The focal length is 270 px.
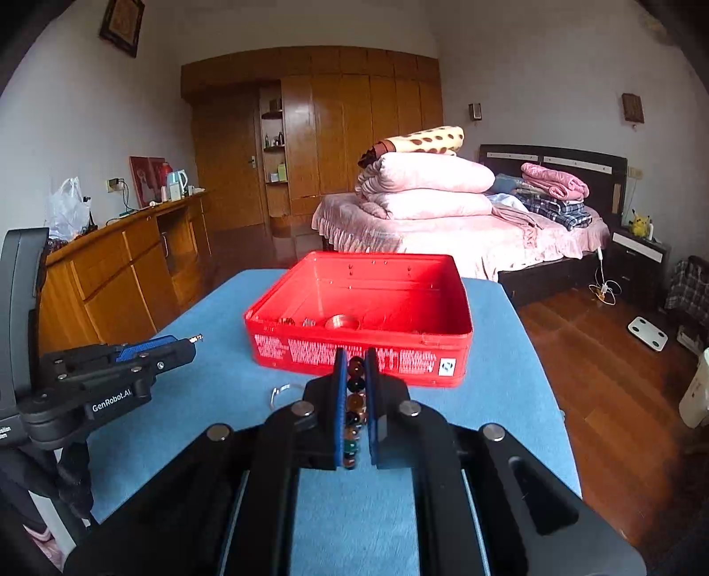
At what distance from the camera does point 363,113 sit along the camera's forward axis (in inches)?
120.86

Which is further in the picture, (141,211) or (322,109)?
(322,109)

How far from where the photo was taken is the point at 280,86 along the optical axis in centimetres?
265.8

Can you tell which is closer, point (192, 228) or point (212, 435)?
point (212, 435)

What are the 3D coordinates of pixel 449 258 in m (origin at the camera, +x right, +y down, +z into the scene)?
(0.153, -0.052, 0.418)

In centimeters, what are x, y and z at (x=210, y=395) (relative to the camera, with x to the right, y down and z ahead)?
(-16.7, 12.1, 26.6)

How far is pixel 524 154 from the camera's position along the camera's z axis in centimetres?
218.6

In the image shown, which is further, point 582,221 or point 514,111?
point 514,111

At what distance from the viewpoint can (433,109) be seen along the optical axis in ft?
10.647

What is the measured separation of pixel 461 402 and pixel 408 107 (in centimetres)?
402.5

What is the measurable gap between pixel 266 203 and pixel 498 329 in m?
3.798

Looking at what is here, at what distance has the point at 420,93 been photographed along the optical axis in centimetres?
310.1

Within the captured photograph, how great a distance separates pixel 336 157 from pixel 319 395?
11.901 feet

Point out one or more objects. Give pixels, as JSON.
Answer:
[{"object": "thin clear ring", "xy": [278, 391]}]

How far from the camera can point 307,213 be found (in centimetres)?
345.2

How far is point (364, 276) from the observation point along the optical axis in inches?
18.85

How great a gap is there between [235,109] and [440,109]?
2.991 m

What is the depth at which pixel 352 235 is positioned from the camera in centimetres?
147.3
